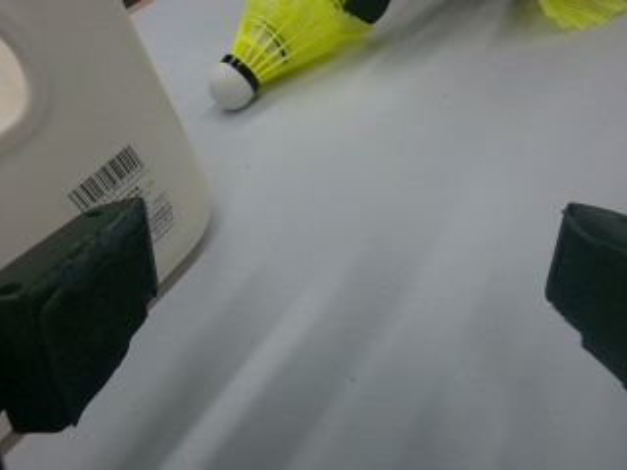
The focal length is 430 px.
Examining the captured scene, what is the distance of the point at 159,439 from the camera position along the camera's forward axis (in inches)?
5.25

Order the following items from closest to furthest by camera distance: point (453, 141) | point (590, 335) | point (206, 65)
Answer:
1. point (590, 335)
2. point (453, 141)
3. point (206, 65)

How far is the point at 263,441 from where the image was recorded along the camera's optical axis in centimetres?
12.6

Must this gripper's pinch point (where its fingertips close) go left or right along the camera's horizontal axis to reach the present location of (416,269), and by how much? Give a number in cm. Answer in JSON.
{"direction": "right", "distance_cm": 2.5}

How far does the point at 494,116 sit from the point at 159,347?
7.05 inches

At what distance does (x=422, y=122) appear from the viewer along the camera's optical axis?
0.689ft

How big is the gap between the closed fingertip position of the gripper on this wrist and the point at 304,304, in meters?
0.052

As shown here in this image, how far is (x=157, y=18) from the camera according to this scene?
40.8cm

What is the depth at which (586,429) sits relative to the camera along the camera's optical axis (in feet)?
0.358

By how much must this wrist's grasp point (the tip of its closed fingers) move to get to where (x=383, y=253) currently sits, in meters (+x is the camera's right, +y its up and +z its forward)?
(0.015, -0.005, 0.051)

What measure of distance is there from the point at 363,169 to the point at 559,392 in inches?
4.67

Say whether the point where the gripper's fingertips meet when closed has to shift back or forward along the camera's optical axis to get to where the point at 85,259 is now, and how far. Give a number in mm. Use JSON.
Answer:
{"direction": "back", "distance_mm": 39}

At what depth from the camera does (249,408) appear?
13.4cm

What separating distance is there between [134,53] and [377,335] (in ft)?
0.388

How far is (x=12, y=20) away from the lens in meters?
0.099

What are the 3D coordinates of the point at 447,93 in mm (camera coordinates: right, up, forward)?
(71, 75, 222)

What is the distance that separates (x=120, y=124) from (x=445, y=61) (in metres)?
0.188

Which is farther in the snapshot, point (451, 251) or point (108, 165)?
point (451, 251)

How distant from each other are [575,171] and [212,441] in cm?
16.6

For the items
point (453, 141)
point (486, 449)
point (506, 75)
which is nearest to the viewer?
point (486, 449)

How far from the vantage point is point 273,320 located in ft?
0.504

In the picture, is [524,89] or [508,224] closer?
[508,224]

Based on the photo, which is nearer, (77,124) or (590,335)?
(590,335)

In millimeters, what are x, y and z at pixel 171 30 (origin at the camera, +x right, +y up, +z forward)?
(-126, 181, 377)

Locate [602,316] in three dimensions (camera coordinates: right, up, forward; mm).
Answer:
(49, -14, 71)

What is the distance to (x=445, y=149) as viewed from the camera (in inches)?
7.60
